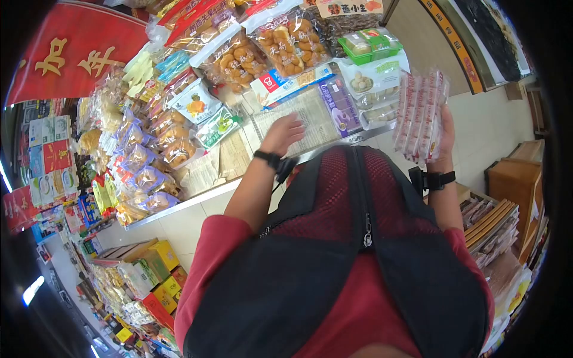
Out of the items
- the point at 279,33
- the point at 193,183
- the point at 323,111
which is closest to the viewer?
the point at 279,33

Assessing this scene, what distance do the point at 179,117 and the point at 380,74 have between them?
0.652m

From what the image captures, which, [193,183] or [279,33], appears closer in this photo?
[279,33]

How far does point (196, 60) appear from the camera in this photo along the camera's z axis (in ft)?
1.375

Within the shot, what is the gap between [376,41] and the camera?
0.993 feet

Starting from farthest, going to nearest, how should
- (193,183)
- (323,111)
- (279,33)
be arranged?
1. (193,183)
2. (323,111)
3. (279,33)

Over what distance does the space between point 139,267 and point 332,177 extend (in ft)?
6.455

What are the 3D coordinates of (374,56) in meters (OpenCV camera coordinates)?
(0.241, -0.294, 0.333)

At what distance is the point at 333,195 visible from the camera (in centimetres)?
24.2

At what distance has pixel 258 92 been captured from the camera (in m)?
0.506

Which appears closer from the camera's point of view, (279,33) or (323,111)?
(279,33)

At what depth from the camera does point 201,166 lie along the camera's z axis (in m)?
0.671

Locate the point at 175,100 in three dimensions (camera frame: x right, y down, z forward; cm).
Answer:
(-33.4, -25.1, 50.9)

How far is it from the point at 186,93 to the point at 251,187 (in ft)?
1.253

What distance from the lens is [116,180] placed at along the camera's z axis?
683 mm

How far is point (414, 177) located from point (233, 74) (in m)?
0.546

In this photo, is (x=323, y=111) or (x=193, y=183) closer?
(x=323, y=111)

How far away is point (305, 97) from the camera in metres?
0.527

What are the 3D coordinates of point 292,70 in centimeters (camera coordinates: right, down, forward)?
(4.3, -27.8, 42.7)

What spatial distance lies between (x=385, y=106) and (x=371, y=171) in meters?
0.283

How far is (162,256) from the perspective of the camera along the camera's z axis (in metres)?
1.546

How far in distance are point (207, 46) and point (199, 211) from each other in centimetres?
144.6

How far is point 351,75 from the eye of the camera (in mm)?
385
